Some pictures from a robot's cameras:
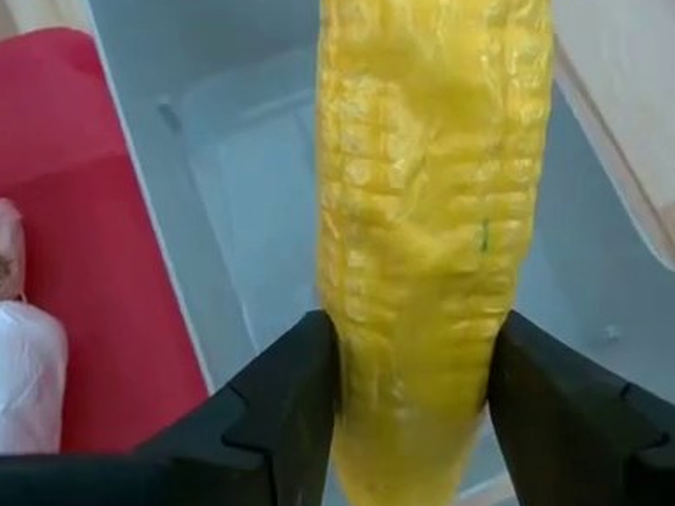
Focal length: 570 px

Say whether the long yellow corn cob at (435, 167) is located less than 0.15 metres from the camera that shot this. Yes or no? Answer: Yes
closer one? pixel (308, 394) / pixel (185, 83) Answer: Pixel (308, 394)
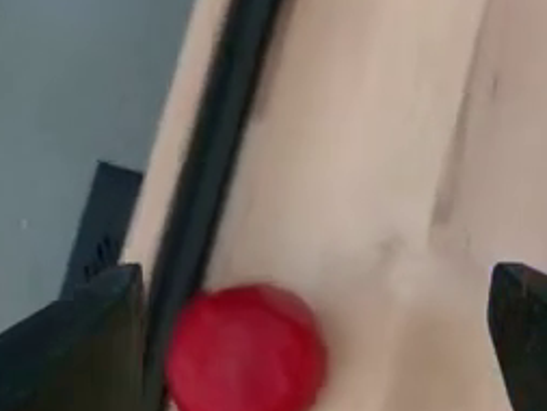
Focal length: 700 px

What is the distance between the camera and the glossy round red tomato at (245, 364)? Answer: 0.262 metres
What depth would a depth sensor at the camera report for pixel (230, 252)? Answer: 0.326 metres
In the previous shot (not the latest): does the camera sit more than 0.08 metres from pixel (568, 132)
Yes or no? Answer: Yes
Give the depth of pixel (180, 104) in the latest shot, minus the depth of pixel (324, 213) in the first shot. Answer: 0.240 metres
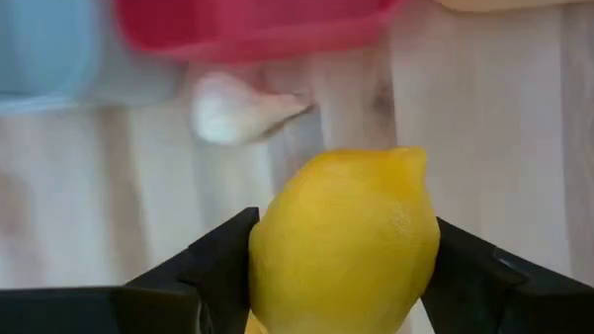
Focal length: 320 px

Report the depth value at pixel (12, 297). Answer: 0.036 metres
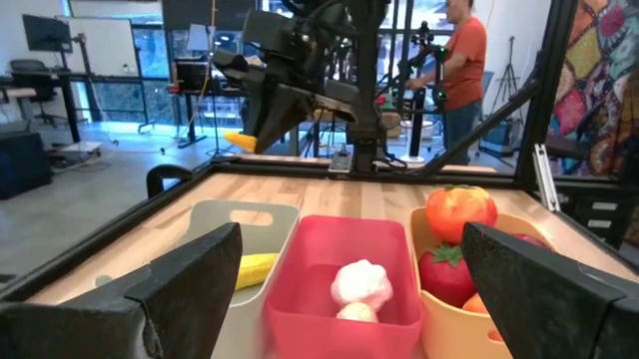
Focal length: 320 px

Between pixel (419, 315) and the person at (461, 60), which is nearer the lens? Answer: Pixel (419, 315)
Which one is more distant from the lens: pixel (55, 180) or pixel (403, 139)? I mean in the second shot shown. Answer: Pixel (55, 180)
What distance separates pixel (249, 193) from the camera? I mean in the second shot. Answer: 0.327 metres
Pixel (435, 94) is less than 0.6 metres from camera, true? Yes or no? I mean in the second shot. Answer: Yes
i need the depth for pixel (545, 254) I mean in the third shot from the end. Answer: 0.288 metres
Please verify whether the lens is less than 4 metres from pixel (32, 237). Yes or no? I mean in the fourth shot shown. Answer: Yes
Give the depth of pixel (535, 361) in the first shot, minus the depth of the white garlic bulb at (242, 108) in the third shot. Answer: -0.085 metres
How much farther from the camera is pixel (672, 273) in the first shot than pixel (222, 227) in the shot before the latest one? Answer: 0.078 metres
